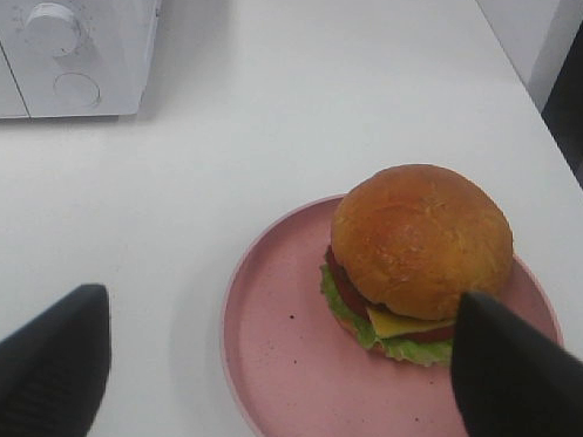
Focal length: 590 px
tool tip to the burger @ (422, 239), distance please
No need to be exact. The gap is 21 cm.
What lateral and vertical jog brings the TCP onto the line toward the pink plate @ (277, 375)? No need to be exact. Roughly 0 cm to the left and 17 cm down.
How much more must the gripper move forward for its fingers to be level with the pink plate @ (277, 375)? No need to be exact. Estimated 19 cm.
